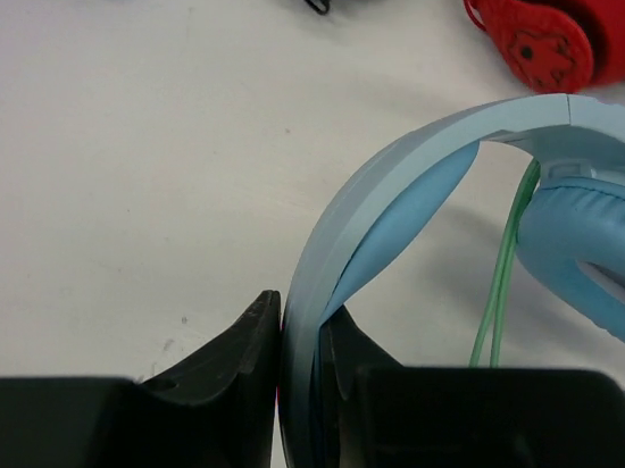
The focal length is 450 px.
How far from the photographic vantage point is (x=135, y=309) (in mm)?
317

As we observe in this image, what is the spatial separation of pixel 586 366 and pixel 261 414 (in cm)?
26.8

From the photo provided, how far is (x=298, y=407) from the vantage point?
112mm

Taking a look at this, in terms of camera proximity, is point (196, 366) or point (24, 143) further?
point (24, 143)

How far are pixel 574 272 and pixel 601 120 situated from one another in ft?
0.22

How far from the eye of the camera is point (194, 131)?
1.078 feet

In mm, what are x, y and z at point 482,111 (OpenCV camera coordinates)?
(45, -33, 119)

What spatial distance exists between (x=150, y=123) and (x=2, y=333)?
0.629 feet

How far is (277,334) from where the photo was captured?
0.407 ft

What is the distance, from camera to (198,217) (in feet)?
1.05

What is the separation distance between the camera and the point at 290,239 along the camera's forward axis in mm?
311

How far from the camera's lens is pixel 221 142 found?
0.33 metres

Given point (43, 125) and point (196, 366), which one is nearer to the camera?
point (196, 366)

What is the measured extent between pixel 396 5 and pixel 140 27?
192 mm

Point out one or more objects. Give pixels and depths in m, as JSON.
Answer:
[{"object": "headphones", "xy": [598, 247], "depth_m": 0.150}]

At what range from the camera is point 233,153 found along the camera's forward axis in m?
0.32

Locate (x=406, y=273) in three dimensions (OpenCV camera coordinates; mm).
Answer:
(64, 27, 300)
